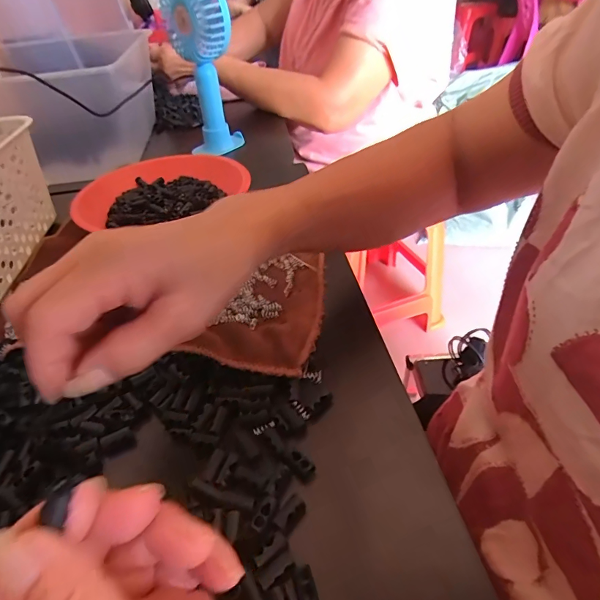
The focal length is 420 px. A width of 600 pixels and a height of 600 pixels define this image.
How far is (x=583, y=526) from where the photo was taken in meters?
0.224

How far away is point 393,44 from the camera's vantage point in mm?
727

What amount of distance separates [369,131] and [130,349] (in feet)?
2.630

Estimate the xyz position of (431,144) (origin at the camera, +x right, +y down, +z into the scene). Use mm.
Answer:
(97, -116, 310)

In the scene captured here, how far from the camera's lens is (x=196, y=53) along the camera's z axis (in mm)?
522

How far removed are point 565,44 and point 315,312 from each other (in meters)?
0.232

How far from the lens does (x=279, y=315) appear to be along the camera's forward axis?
0.332 m

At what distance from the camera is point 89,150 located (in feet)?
2.230

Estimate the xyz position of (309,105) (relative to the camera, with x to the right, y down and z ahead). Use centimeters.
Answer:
(1.5, -33.4, 69.3)

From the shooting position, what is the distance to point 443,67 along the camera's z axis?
81.8 centimetres

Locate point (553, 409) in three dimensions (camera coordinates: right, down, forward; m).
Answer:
(0.132, 0.057, 0.232)

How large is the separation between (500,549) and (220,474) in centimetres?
19.5

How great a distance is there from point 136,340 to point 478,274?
130.7cm

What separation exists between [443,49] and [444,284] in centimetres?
69.5

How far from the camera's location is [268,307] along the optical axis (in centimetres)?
33.5

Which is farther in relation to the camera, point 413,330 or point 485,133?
point 413,330

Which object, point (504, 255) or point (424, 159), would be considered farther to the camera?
point (504, 255)

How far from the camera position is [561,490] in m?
0.236

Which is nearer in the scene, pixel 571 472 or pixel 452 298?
pixel 571 472

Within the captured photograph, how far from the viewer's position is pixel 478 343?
30.96 inches

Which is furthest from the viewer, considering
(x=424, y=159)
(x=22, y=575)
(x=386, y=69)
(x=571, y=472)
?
(x=386, y=69)

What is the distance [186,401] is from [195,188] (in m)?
0.293

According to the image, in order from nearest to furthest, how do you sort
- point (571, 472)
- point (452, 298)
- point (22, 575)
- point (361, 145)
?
point (22, 575), point (571, 472), point (361, 145), point (452, 298)
